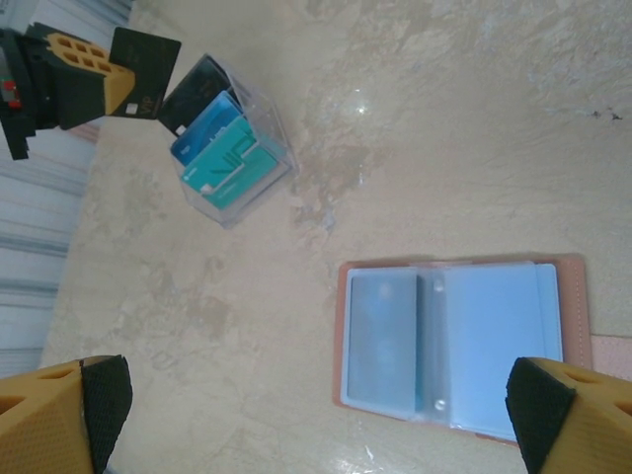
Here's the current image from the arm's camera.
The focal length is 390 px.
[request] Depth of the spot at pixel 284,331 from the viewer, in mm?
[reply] That's 333 mm.
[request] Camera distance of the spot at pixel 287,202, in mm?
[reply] 363 mm.
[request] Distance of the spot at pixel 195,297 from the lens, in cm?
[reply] I'd estimate 41.8 cm.
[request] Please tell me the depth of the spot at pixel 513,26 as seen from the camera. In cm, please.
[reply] Looks like 26.6 cm.
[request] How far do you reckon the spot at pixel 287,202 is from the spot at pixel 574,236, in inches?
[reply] About 8.9 in, straight-line.
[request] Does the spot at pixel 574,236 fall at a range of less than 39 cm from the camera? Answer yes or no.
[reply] Yes
